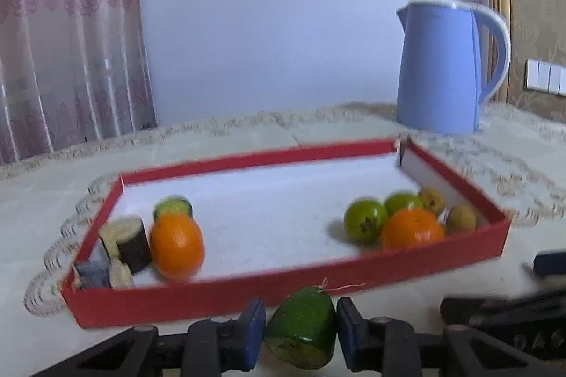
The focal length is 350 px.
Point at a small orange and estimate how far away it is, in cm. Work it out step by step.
Pixel: (409, 228)
Endpoints: (381, 231), (439, 223)
Apparent span = sqrt((439 - 381)**2 + (231 - 223)**2) = 59 px
Real span ~ 4.0 cm
Depth = focal length * real span / apparent span = 350 * 4.0 / 59 = 23.7 cm
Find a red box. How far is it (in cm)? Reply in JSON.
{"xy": [334, 171], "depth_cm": 37.4}
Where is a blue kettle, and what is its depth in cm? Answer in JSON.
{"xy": [440, 90], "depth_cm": 51.5}
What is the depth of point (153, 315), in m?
0.190
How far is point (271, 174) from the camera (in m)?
0.360
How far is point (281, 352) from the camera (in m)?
0.136
